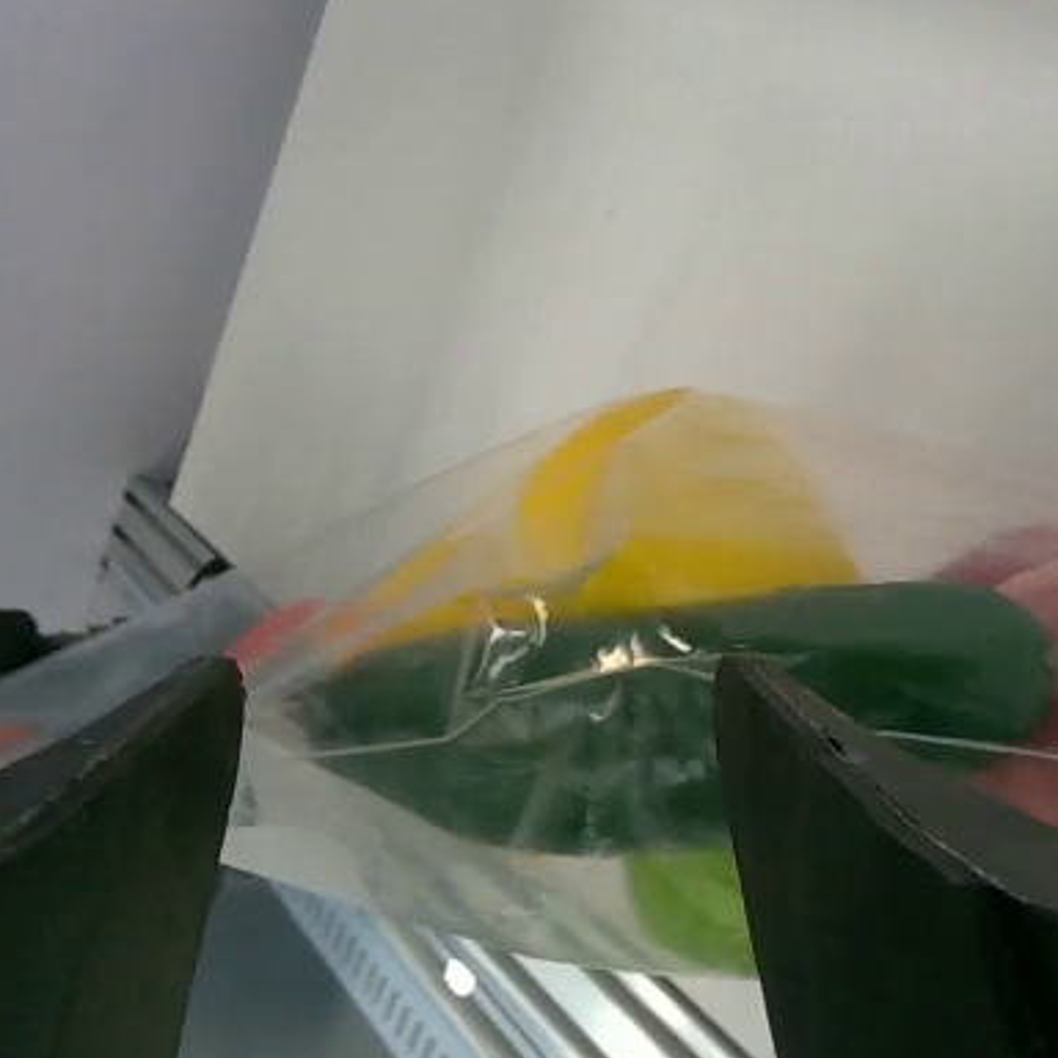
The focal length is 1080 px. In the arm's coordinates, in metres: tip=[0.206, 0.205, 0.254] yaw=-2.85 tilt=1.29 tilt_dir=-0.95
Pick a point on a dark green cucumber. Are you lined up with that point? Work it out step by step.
Dark green cucumber: pixel (552, 737)
Where the gripper would land, going straight down: (702, 703)
Gap right in the image ≈ -0.022 m
Gap up in the image ≈ -0.006 m
Image right, in the arm's axes = (cos(yaw), sin(yaw)) = (cos(-2.85), sin(-2.85)) = (-0.958, -0.287)
Image up, in the arm's axes = (-sin(yaw), cos(yaw)) = (0.287, -0.958)
Move = gap right · image right + gap up · image up = -0.022 · (-0.958, -0.287) + (-0.006) · (0.287, -0.958) = (0.019, 0.012) m
Target = tip + move = (0.206, 0.205) + (0.019, 0.012) = (0.225, 0.217) m
Distance to move = √(0.019² + 0.012²) = 0.022 m
Lined up (within 0.02 m)? 0.022 ≥ 0.02, so no
